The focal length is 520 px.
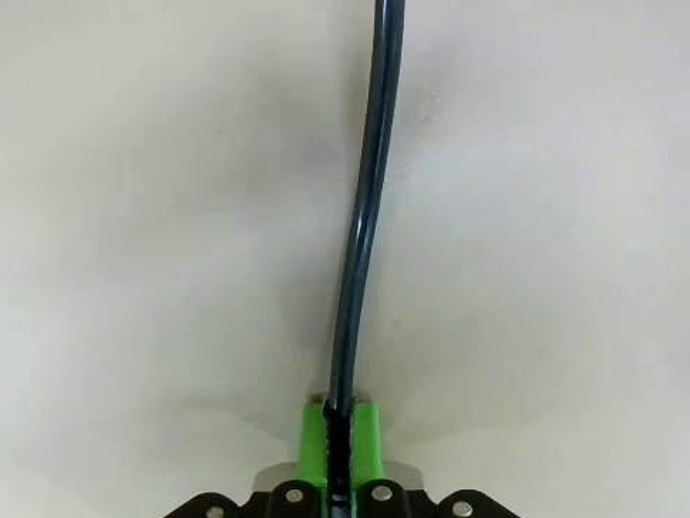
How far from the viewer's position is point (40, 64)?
5.11 inches

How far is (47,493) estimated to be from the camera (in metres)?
0.167

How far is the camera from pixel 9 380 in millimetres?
155

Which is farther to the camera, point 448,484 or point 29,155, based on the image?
point 448,484

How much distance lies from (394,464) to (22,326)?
0.134 meters

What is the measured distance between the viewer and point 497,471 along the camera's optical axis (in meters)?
0.162

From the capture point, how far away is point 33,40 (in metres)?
0.128

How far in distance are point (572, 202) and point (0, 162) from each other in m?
0.175

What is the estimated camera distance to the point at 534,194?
140 millimetres

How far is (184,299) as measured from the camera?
0.484 feet

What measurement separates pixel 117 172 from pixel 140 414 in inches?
3.11

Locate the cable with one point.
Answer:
(369,199)

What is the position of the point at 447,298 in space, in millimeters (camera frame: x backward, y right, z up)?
(-147, 30, -11)

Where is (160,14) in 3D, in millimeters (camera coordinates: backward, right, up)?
(-128, -51, 69)

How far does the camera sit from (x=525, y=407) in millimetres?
156

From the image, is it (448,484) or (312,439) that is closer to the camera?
(312,439)

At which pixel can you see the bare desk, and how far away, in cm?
(86, 228), 14.2 cm

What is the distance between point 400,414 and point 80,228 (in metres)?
0.115
